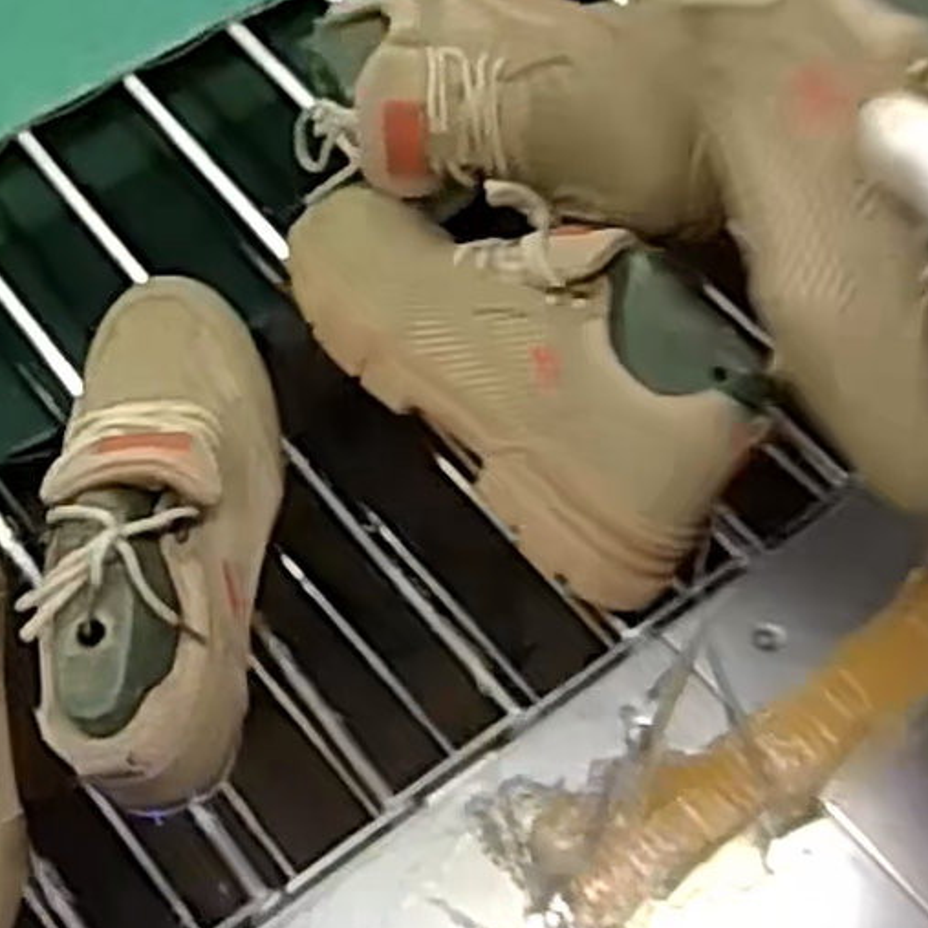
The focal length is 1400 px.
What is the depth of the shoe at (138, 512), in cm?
60.7
